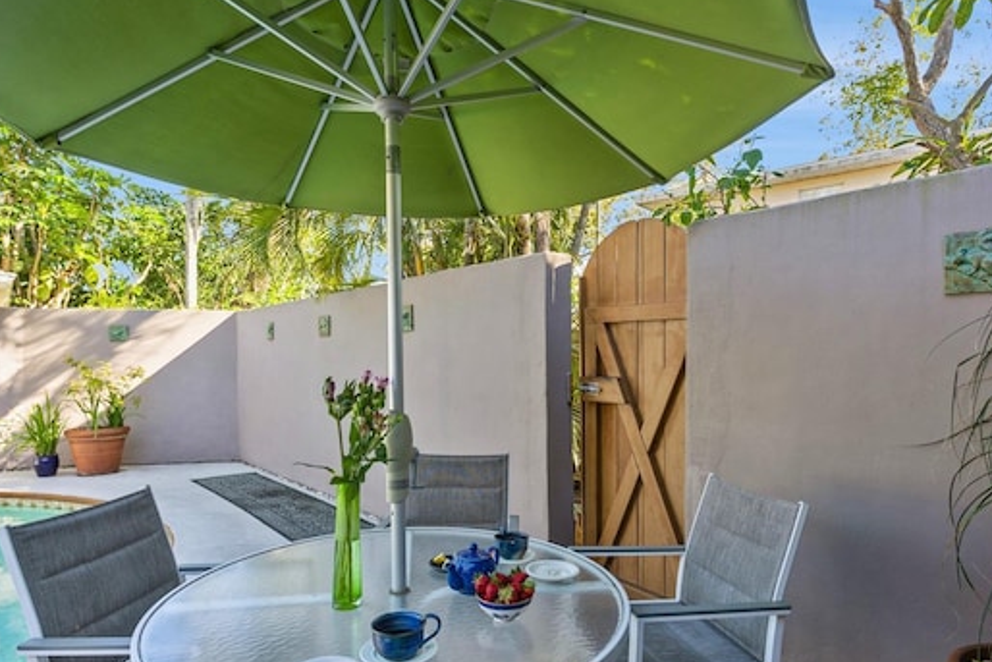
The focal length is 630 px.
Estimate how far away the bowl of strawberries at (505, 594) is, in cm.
163.3
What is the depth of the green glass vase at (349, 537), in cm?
171.6
